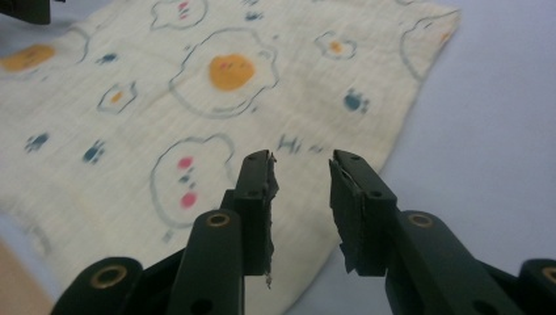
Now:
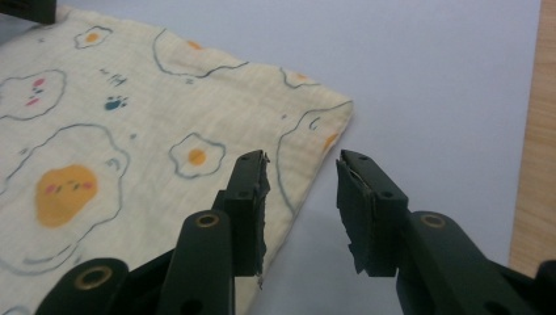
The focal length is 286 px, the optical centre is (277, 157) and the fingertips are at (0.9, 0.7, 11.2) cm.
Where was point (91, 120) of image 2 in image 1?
[236, 27]
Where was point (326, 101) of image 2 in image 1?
[436, 11]
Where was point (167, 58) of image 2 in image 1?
out of view
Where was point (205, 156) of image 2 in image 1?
[341, 47]
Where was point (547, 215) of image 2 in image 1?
out of view
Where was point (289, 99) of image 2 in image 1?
[402, 12]
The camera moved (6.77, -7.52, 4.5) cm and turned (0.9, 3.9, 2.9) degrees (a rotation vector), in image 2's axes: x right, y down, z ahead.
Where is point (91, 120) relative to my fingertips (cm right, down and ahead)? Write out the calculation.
Same point in image 1: (236, 27)
Lens distortion: small
With the camera's turn undone = (236, 27) rotated by (-0.9, -3.9, -2.9) degrees = (210, 33)
Disparity in x = 210 − 91 = 119 px
Pixels from centre = 210 − 277 = -67 px
Depth = (focal length × move right − pixels from centre × move ahead) / disparity = (286 × 6.77 − (-67) × 4.5) / 119 = (1936.22 − (-301.5)) / 119 = 2237.72 / 119 = 18.8 cm
Right of the camera ≈ -12.4 cm
Down from the camera ≈ -2.5 cm
From the fingertips = (right, down, depth) − fingertips = (-12.4, -2.5, 18.8) − (0.9, 0.7, 11.2) = (-13.3, -3.2, 7.6) cm
Is that point where the fingertips would close? no
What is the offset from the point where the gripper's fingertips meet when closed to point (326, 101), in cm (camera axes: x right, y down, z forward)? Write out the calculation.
Same point in image 1: (436, 11)
Lens distortion: small
With the camera's turn undone = (436, 11) rotated by (-0.9, -3.9, -2.9) degrees = (403, 14)
Disparity in y = 14 − 101 = -87 px
Pixels from centre = 14 − 157 = -143 px
Depth = (focal length × move down − pixels from centre × move ahead) / disparity = (286 × (-7.52) − (-143) × 4.5) / (-87) = (-2150.72 − (-643.5)) / (-87) = -1507.22 / (-87) = 17.3 cm
Right of the camera = (x − centre x) × depth / focal length = (326 − 277) × 17.3 / 286 = 3.0 cm
Down from the camera = (y − centre y) × depth / focal length = (101 − 157) × 17.3 / 286 = -3.4 cm
From the fingertips = (right, down, depth) − fingertips = (3.0, -3.4, 17.3) − (0.9, 0.7, 11.2) = (2.1, -4.1, 6.1) cm
Is that point where the fingertips would close? no
